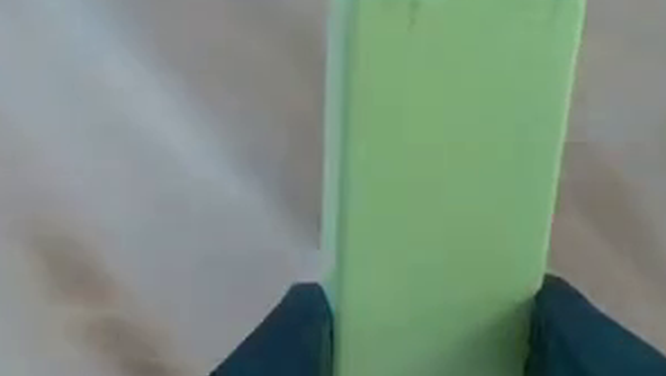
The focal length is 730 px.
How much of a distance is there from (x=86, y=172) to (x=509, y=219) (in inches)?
4.27

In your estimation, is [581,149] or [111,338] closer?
[581,149]

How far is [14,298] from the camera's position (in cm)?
17.8

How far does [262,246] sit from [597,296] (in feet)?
0.233

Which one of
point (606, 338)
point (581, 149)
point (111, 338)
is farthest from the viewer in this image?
point (111, 338)

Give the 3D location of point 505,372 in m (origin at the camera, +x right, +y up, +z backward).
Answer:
(0.023, -0.025, -0.098)

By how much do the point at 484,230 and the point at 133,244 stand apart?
0.100 metres

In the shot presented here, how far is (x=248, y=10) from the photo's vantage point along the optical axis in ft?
0.492

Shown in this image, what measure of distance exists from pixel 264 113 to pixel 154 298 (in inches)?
2.02

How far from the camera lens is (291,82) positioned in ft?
0.496

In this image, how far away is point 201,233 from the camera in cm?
16.3

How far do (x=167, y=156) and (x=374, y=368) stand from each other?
0.271ft

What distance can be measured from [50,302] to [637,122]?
0.451ft

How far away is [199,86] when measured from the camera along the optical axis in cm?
15.6

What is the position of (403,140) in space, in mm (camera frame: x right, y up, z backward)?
(9, 6, -88)

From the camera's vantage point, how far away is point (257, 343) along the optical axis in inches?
3.31

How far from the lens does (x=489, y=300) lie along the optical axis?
9.4 centimetres

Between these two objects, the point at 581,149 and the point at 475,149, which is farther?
the point at 581,149

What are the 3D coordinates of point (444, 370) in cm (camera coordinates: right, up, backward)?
(1.5, -2.4, -9.7)

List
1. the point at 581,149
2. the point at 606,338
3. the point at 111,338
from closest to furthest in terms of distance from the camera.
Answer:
the point at 606,338 < the point at 581,149 < the point at 111,338

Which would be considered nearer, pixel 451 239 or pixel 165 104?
pixel 451 239

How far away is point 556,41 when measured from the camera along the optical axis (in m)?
0.086

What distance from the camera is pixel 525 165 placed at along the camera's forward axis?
89 mm
